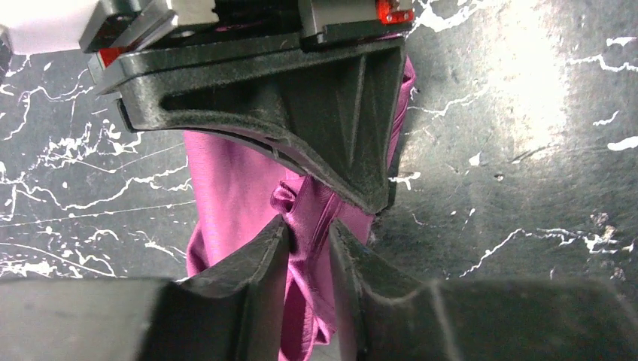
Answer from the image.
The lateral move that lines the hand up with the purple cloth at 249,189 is 0.035 m to the left.
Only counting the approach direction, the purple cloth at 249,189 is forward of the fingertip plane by 0.036 m.
